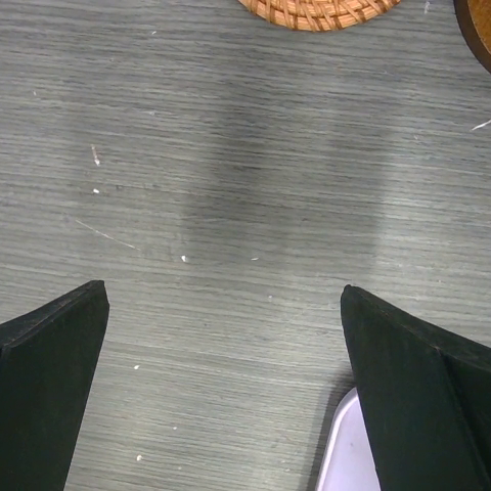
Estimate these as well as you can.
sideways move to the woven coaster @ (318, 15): 3.9 centimetres right
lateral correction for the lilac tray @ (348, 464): Right
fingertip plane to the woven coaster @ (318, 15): 9.8 centimetres
